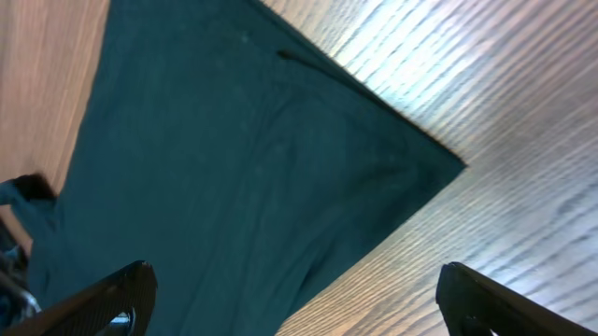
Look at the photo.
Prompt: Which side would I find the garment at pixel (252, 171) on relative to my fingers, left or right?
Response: Relative to my fingers, the garment at pixel (252, 171) is on my left.

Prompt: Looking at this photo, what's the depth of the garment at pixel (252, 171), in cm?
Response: The camera sees the garment at pixel (252, 171) at a depth of 26.9 centimetres.

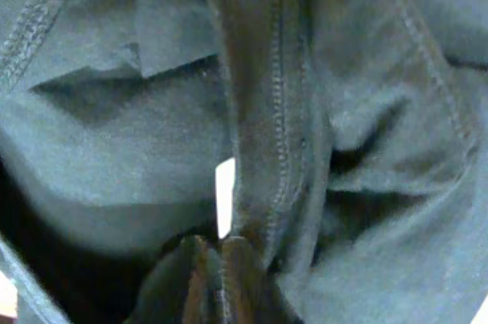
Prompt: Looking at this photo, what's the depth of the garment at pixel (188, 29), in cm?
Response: The camera sees the garment at pixel (188, 29) at a depth of 11.8 centimetres.

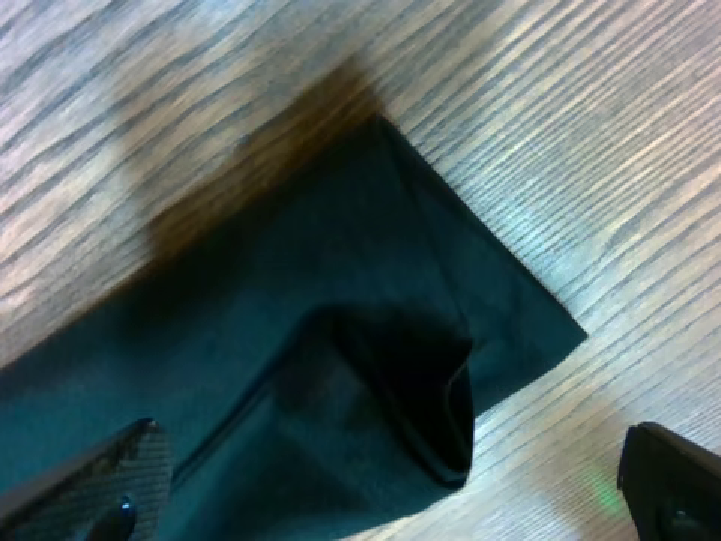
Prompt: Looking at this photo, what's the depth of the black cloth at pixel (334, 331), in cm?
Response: The camera sees the black cloth at pixel (334, 331) at a depth of 16.7 centimetres.

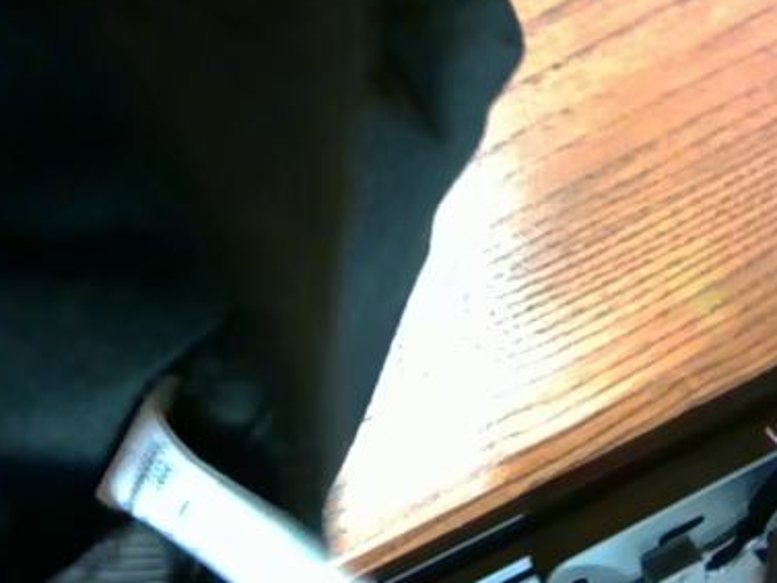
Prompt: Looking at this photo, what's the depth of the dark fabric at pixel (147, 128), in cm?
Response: The camera sees the dark fabric at pixel (147, 128) at a depth of 10.9 centimetres.

